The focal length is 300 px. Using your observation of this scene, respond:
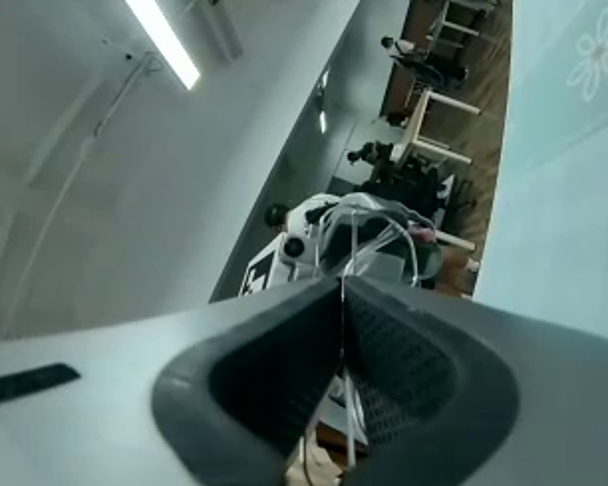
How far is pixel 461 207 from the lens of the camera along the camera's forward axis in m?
2.695

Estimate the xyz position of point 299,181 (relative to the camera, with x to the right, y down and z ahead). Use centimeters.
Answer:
(-9.2, -99.0, 489.1)

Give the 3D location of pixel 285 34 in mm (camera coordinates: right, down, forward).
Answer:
(-327, -2749, 3376)

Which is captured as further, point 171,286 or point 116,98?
point 171,286

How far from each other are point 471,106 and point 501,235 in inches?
125.36

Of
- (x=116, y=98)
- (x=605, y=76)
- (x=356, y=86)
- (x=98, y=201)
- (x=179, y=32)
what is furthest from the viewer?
(x=356, y=86)

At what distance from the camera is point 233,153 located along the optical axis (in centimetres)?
341.0

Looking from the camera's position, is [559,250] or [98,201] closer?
[559,250]

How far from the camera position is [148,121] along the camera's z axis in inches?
119.39

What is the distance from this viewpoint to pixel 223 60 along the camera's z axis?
3347mm

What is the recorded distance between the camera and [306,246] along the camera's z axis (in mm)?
265

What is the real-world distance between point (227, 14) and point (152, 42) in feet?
4.843

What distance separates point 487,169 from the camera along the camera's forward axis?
2.309 metres

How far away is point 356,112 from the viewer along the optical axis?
452.1 centimetres

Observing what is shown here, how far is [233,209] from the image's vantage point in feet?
11.218

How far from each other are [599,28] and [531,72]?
0.791ft

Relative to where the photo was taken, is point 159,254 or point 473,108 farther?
point 159,254

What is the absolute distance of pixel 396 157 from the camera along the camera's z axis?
3.327 m

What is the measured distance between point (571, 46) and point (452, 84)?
4.144 m

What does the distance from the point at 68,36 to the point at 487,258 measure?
10.225ft

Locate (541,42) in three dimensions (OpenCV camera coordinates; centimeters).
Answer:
(52.7, -40.0, 43.2)

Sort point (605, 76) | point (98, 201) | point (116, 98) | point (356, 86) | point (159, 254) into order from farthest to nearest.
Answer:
point (356, 86) > point (159, 254) > point (98, 201) > point (116, 98) > point (605, 76)

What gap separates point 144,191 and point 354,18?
383.2 cm
